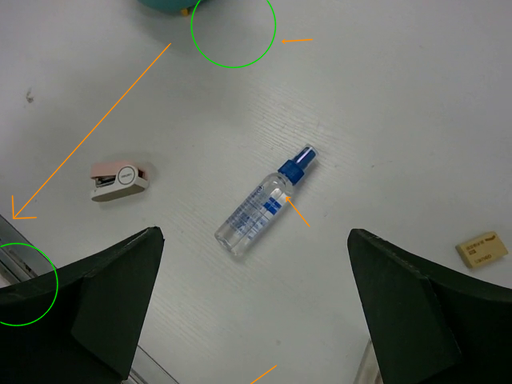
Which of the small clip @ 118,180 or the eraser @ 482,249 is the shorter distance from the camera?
the eraser
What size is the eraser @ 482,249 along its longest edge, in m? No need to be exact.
0.04 metres
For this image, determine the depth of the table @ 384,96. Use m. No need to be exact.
0.33 metres
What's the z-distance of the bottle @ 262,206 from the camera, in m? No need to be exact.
0.31 metres
